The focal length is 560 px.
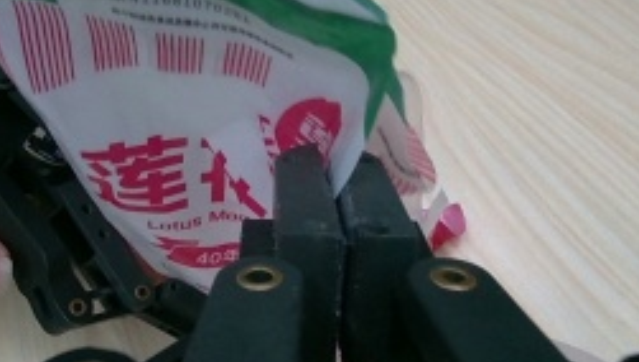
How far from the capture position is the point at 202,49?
94 mm

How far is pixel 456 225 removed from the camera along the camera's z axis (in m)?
0.249

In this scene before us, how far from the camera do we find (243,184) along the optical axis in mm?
126

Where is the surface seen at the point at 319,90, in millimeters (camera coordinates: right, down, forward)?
(0, -16, 100)

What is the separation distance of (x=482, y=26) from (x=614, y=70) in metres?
0.074

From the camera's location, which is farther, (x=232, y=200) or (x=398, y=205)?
(x=232, y=200)

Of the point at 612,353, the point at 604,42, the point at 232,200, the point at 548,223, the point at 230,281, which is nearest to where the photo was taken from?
the point at 230,281

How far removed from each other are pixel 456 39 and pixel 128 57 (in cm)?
26.4

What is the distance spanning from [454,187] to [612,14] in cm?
16.7

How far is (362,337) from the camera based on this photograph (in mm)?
82

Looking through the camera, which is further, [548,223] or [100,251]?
[548,223]

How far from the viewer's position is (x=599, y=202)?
26.4 cm

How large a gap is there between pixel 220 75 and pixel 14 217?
11.0 cm

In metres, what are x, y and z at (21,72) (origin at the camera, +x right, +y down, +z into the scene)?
(-0.053, -0.019, 0.094)

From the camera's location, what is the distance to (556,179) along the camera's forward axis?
0.890 feet

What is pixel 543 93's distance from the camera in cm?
30.3

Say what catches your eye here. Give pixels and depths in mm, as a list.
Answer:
- packet (156, 90): 101 mm

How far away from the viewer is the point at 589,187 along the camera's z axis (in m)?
0.269
